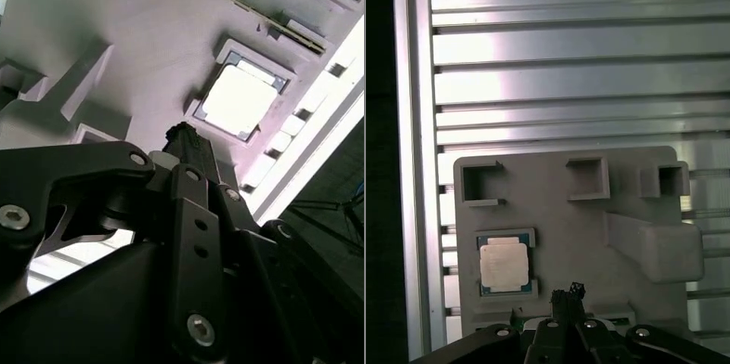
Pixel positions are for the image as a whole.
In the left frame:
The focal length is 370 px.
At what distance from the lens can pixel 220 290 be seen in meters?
0.078

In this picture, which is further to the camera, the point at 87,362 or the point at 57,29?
the point at 57,29

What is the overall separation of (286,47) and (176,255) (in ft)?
0.720

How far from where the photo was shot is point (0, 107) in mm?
250

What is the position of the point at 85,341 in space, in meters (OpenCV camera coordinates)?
(-0.016, 0.027, 0.062)

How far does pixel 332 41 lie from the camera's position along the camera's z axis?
25.6 centimetres

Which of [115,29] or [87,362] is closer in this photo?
[87,362]

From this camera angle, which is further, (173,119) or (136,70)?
(173,119)

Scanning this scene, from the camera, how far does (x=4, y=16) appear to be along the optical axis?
24.5 centimetres

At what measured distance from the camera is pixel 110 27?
0.816ft

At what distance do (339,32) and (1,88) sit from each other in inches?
9.49

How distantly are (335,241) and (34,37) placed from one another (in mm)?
1432

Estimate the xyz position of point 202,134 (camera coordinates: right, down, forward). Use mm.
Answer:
(16, -38, 296)

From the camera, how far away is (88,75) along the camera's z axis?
0.206 m

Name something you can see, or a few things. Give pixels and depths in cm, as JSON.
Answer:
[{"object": "cpu", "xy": [239, 102], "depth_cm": 26.4}]

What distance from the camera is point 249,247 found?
0.327ft

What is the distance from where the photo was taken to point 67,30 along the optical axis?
0.250 metres

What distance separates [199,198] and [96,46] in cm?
17.1
